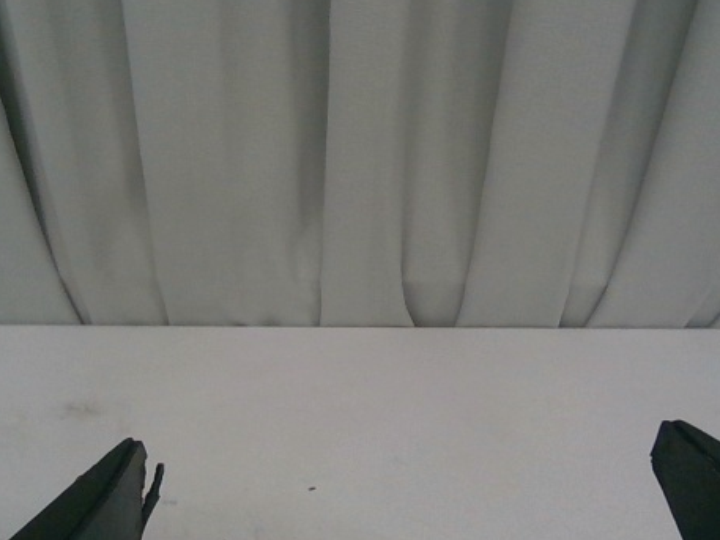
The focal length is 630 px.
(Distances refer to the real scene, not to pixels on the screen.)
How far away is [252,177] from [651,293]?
37.9 centimetres

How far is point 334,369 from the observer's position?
21.86 inches

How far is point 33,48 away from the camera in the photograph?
0.445m

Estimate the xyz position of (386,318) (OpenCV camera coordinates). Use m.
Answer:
(0.025, 0.048, 0.608)

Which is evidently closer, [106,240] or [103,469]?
[103,469]

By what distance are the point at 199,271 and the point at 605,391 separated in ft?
1.208

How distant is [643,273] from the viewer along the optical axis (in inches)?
22.70

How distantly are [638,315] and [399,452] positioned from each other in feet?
0.970

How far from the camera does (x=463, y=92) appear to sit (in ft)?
1.623

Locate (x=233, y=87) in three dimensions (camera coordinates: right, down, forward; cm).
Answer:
(-9.4, -13.5, 46.7)

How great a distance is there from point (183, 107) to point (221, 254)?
135mm

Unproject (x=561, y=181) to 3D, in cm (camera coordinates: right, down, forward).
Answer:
(15.8, -6.9, 50.8)

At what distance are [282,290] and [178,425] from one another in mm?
160

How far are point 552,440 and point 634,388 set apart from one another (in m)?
0.111

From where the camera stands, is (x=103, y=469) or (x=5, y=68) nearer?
(x=103, y=469)

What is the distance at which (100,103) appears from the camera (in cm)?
47.9

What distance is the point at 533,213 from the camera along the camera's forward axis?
528 millimetres

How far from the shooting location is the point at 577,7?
1.435 ft

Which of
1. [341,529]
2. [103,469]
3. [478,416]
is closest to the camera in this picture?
[103,469]

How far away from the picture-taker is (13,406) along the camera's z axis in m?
0.496

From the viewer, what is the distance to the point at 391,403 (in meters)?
0.516

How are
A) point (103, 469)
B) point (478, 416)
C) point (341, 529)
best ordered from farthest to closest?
point (478, 416), point (341, 529), point (103, 469)

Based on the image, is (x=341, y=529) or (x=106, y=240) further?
(x=106, y=240)
